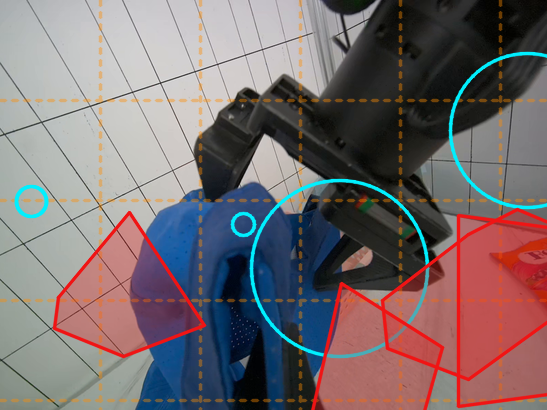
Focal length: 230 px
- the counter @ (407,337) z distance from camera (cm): 34.5
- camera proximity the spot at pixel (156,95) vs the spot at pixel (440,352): spot at pixel (440,352)
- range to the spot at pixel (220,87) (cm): 53.0
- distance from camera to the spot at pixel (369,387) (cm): 30.9
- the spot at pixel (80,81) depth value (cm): 37.9
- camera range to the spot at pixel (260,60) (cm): 57.1
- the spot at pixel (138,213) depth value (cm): 47.1
